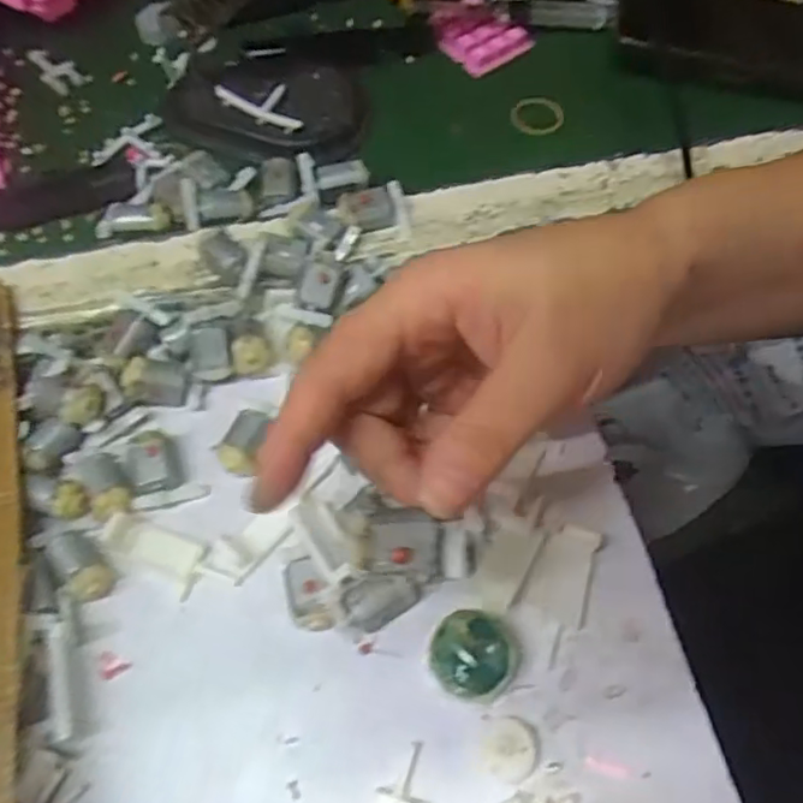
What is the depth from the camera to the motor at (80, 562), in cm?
30.3
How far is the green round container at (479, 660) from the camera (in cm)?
28.6
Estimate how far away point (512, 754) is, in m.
0.27
